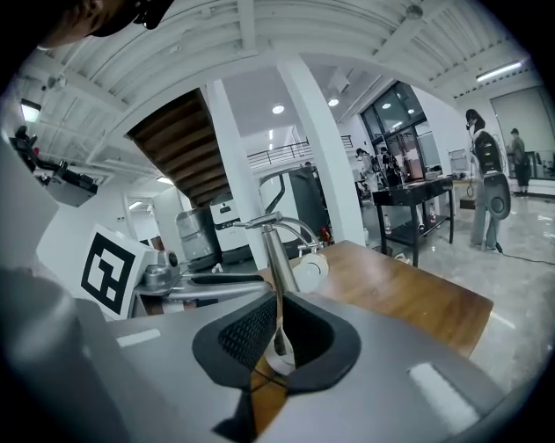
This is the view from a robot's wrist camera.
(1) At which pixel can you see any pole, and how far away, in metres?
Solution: (276,279), 0.16 metres
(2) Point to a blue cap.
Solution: The camera can't see the blue cap from here.
